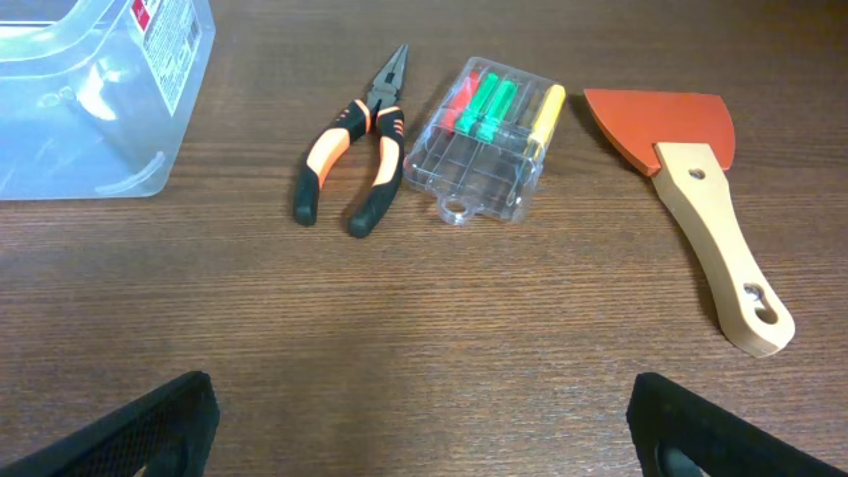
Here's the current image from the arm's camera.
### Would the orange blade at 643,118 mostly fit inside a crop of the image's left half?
no

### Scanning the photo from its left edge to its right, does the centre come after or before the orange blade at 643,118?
before

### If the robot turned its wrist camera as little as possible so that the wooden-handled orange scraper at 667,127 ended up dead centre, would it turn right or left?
right

